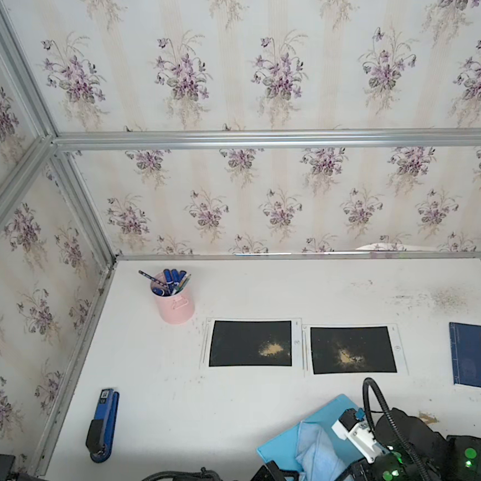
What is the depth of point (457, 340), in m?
1.04
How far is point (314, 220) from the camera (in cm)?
119.9
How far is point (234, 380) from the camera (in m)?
0.98
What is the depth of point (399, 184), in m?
1.11
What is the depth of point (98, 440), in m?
0.82
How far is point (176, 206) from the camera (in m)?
1.15
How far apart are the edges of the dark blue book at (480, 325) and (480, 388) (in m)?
0.17
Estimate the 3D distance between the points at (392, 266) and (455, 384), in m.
0.43
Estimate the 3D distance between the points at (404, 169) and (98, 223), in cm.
87.0
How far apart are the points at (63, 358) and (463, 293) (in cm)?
109.5
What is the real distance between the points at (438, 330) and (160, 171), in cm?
84.1
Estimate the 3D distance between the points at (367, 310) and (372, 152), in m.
0.42
